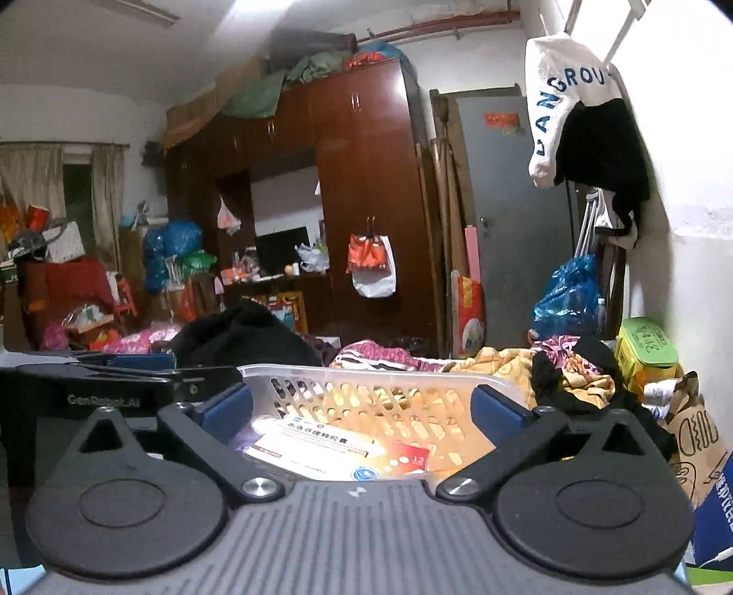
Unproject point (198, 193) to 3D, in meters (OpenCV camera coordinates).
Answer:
(-1.642, -1.132, 2.997)

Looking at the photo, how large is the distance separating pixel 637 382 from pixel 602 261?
2.591 ft

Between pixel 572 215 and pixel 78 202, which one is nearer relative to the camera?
pixel 572 215

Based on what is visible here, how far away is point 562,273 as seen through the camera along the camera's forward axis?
4.644ft

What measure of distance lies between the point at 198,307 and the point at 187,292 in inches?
6.91

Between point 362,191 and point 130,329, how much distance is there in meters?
2.52

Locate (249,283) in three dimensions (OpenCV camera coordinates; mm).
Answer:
(-1020, -208, 2970)

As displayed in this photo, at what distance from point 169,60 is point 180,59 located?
12.4 centimetres

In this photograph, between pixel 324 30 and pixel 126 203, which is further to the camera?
pixel 126 203

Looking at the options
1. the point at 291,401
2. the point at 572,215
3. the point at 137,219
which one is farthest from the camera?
the point at 137,219

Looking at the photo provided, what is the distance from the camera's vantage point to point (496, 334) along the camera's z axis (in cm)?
250.7

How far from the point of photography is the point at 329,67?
2.21m

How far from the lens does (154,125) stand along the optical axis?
321.1cm

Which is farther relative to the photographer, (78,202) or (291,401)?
(78,202)

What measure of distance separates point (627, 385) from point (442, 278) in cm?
175.5

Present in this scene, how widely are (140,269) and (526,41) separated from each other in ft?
13.95

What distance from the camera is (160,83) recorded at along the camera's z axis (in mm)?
2776

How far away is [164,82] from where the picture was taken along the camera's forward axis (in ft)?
9.17

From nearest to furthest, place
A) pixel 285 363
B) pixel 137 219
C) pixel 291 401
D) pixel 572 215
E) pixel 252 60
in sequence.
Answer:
1. pixel 291 401
2. pixel 285 363
3. pixel 572 215
4. pixel 252 60
5. pixel 137 219

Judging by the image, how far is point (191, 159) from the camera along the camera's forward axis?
294.3cm

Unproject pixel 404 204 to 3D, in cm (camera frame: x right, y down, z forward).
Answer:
(28.4, -71.0, 229.6)

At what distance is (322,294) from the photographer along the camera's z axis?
2716 millimetres

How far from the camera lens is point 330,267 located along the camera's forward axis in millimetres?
2627
